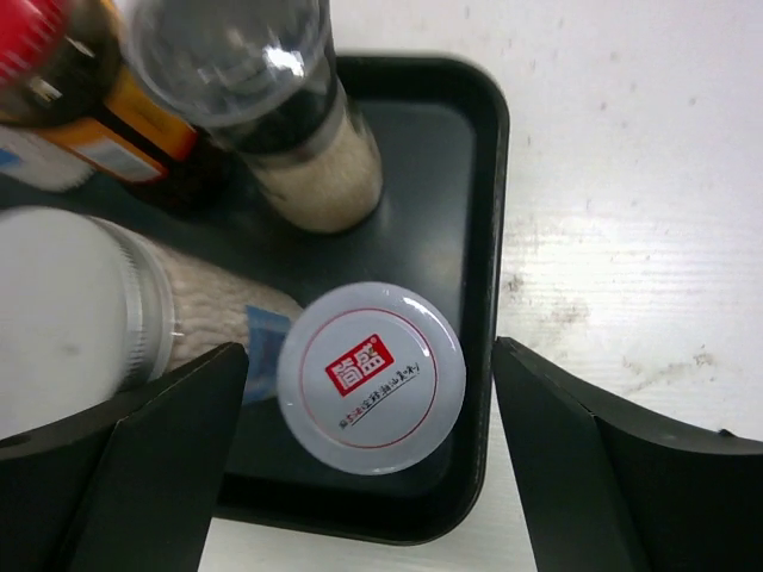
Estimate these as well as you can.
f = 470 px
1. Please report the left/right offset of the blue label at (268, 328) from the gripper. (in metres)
0.039 m to the left, approximately.
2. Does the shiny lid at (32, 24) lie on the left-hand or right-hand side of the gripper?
Left, that's it.
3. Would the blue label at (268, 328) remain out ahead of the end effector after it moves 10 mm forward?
yes
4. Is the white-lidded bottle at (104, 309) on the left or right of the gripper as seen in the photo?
From what I can see, left.
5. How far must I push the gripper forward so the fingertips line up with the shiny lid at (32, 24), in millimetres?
73 mm from the fingertips.
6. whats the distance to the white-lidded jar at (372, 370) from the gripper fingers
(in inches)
About 0.3 in.
